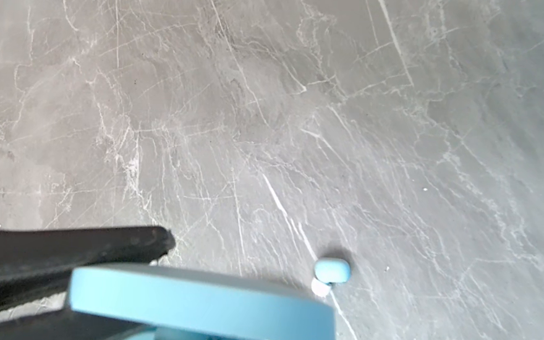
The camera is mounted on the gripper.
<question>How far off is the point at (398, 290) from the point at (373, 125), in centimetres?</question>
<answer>Approx. 9.9 centimetres</answer>
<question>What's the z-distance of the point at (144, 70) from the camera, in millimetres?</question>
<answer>Approx. 346 millimetres</answer>
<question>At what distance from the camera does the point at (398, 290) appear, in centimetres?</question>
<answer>Approx. 28.5 centimetres</answer>
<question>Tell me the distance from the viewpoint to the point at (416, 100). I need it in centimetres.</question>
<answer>Approx. 29.7 centimetres</answer>
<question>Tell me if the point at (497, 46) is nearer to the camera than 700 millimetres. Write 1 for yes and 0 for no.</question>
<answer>1</answer>
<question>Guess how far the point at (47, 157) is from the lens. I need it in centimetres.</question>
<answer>Approx. 35.7 centimetres</answer>
